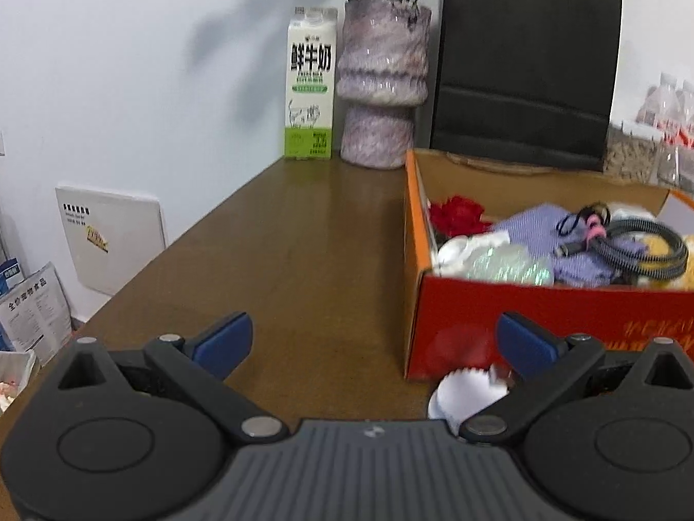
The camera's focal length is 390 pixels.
Input: how wide is the milk carton, more than 5 cm?
Output: yes
Input: Need the farther of the black paper bag and the orange-rimmed cardboard box from the camera. Reply in plain English.
Output: The black paper bag is the more distant one.
Input: Length of the straight line joining the milk carton located at (x=314, y=27) and the orange-rimmed cardboard box located at (x=451, y=315)? Reply in plain English.
Output: Best guess: 47.6 cm.
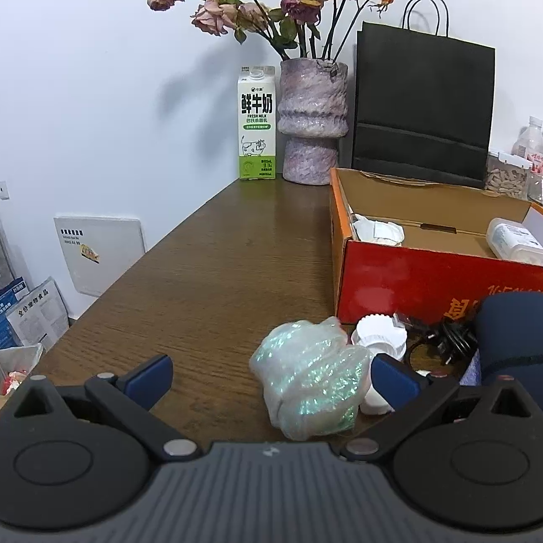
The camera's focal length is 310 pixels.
Input: how wide is the iridescent plastic bag, more than 4 cm?
Output: yes
Input: Need the farther of the iridescent plastic bag and the red cardboard box located at (x=445, y=266) from the camera. Reply in plain English.
Output: The red cardboard box is the more distant one.
Input: Length of the straight line joining the iridescent plastic bag located at (x=315, y=381) and the red cardboard box located at (x=445, y=266)? Reply in plain English.
Output: Best guess: 12.9 cm.
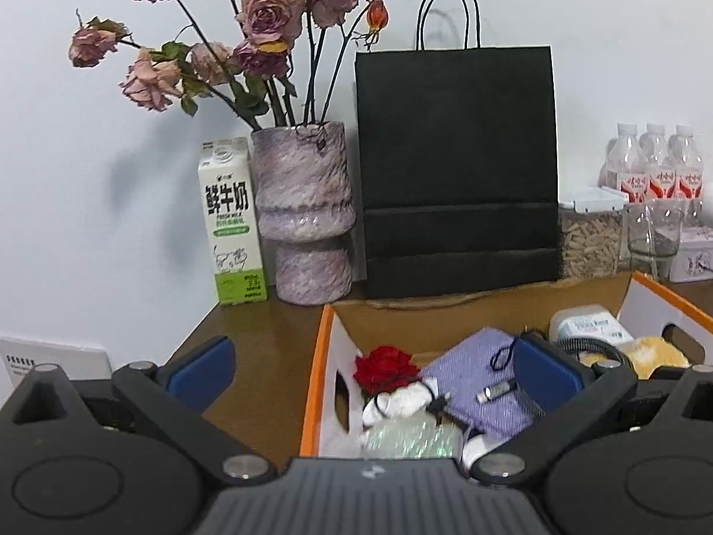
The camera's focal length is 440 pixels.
Input: how wide is the red rose located at (x=386, y=368), more than 11 cm?
Output: no
Input: Need the farther of the milk carton and the purple cloth located at (x=464, y=371) from the camera. Reply in plain English.
Output: The milk carton is the more distant one.
Input: Length of the straight line joining the purple cloth located at (x=464, y=371) and the black paper bag located at (x=458, y=138)? Reply in plain English.
Output: Best guess: 29.0 cm.
